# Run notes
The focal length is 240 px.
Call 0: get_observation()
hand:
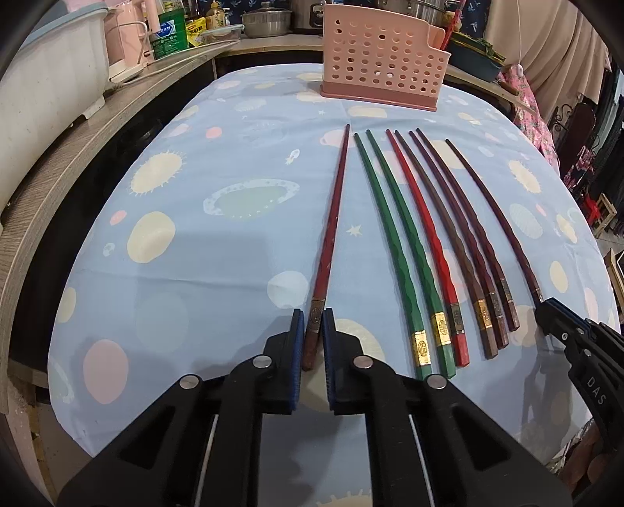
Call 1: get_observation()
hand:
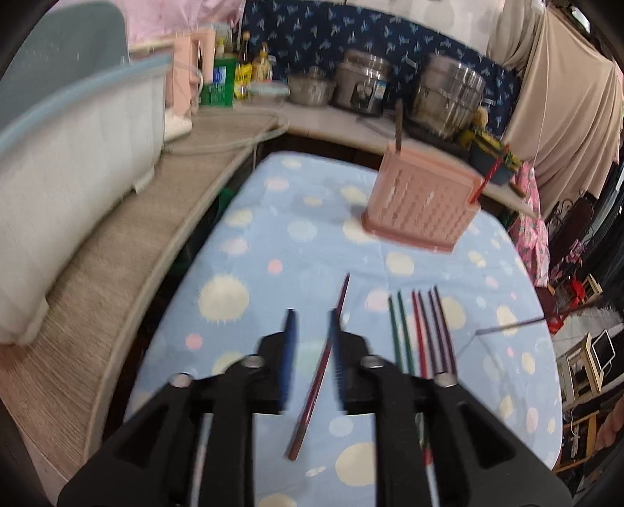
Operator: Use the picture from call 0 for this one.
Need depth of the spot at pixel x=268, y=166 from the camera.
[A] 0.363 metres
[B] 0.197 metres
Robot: B
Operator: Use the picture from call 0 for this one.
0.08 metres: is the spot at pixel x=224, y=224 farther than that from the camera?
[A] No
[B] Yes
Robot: B
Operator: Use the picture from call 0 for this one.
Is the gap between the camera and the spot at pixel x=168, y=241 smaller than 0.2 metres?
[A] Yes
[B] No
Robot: A
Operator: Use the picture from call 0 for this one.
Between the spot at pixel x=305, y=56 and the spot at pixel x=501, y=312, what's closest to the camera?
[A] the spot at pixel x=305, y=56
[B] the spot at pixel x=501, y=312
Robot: B
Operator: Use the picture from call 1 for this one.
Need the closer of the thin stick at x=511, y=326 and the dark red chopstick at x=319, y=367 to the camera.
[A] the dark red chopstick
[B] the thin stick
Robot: A
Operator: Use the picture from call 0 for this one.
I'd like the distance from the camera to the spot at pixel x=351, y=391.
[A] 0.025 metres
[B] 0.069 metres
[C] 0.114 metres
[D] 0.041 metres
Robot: B
